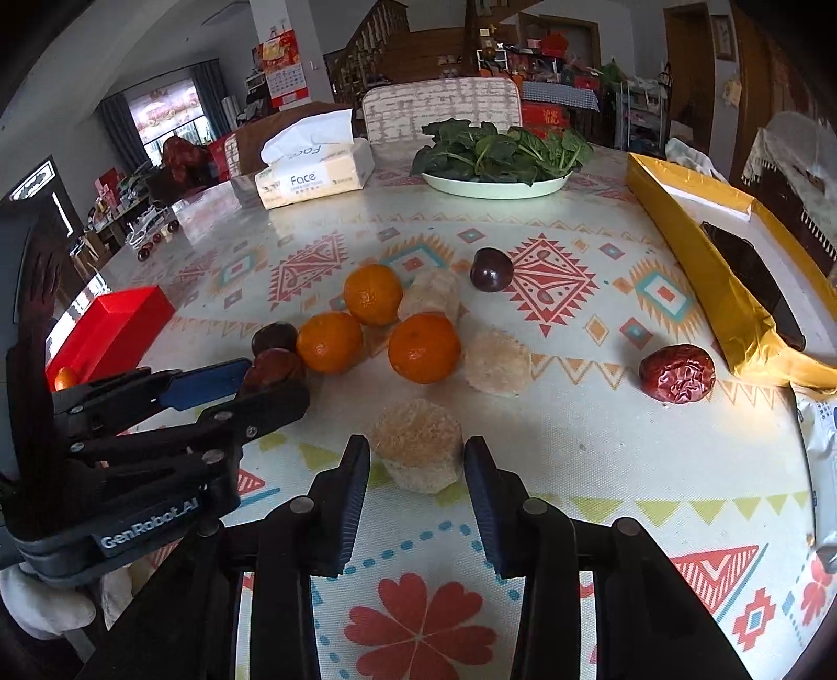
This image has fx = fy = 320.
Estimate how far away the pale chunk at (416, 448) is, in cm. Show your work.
Real size ≈ 3.1 cm
Edge pixels: (384, 466), (459, 424)
Size in the image = √((459 − 384)² + (466 − 424)²) = 86 px
Distance from the camera = focal length × real size / size in the image = 320 × 3.1 / 86 = 11.5 cm
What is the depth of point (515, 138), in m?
0.25
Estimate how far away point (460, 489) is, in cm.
12.1
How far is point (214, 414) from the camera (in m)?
0.10
